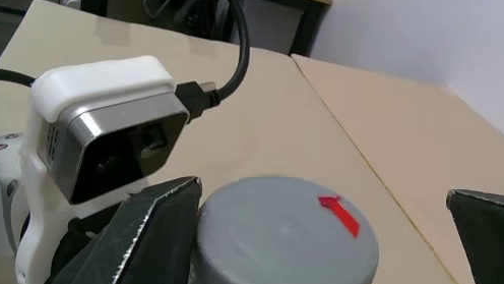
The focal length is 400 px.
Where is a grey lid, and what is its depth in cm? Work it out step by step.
Pixel: (277, 260)
Edge pixels: (197, 247), (377, 255)
Size in the image = √((377 − 197)² + (255 − 247)²) = 180 px
Physical size ≈ 4.2 cm
Distance = focal length × physical size / size in the image = 400 × 4.2 / 180 = 9.3 cm
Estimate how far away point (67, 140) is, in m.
0.122
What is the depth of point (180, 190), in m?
0.087
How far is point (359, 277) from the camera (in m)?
0.089
